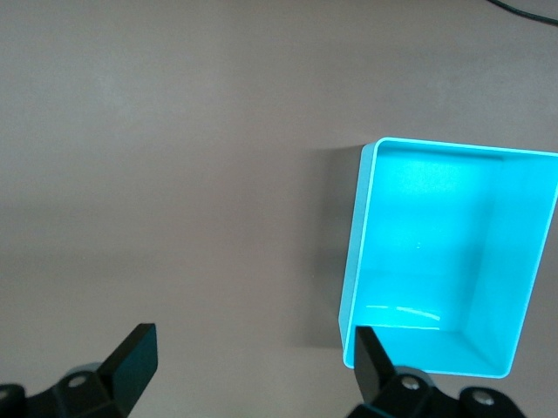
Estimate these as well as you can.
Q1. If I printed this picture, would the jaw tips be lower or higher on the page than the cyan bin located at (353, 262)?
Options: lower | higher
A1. lower

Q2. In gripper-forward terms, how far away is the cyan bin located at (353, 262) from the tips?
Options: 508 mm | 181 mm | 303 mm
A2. 303 mm

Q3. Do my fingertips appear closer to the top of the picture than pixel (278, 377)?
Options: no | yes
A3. yes

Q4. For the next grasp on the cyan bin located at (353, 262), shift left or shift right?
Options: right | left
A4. right

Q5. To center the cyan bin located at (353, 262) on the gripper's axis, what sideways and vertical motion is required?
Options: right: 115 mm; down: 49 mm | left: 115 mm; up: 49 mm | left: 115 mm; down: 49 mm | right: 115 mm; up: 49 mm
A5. right: 115 mm; down: 49 mm

